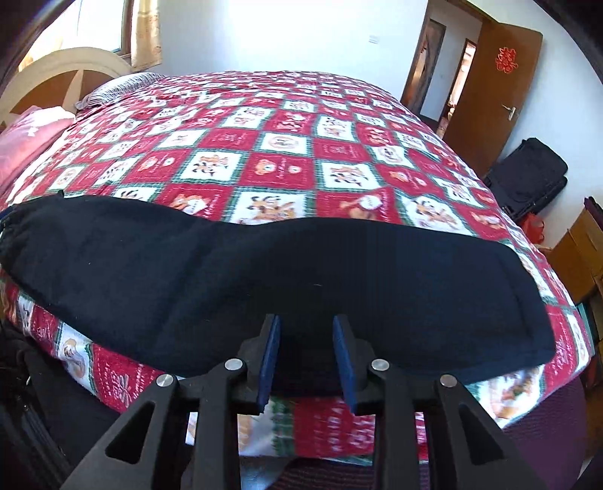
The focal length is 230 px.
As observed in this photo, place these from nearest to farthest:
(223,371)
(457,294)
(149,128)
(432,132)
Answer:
(223,371) → (457,294) → (149,128) → (432,132)

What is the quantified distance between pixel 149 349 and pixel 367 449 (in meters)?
0.147

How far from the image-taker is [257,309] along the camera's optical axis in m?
0.132

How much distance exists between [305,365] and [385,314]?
0.191 ft

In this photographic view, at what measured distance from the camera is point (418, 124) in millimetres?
621

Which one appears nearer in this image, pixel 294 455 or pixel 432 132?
pixel 294 455

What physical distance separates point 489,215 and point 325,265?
277 millimetres

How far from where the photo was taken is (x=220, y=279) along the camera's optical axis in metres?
0.149

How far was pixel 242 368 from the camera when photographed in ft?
0.239

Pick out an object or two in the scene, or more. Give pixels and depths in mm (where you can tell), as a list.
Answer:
- cream headboard (72,72)
- open brown door (490,94)
- pants (283,287): 141 mm
- black suitcase (528,177)

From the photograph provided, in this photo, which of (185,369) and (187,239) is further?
(187,239)

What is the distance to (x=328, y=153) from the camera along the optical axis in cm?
34.7

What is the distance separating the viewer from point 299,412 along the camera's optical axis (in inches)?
3.92

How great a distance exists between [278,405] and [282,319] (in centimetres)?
4.9

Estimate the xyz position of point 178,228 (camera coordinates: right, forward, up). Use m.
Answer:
(-0.117, 0.192, 0.029)

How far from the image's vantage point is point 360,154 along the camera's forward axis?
0.355 m

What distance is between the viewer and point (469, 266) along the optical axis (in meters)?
0.160

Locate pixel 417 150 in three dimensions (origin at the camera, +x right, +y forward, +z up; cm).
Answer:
(23.9, 40.9, 22.9)
